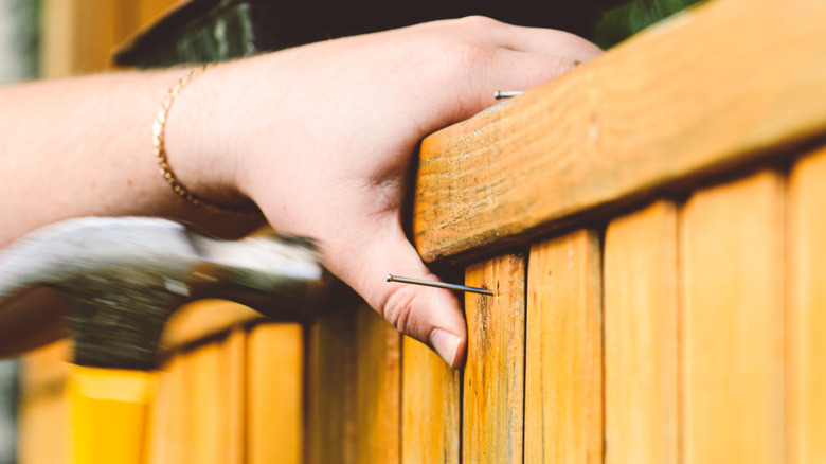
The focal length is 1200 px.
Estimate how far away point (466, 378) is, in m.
0.46
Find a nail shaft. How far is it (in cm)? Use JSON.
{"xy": [440, 285], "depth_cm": 45.4}
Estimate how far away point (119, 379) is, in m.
0.48
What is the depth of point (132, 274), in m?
0.48
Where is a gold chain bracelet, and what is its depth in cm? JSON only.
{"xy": [165, 160], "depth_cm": 55.1}
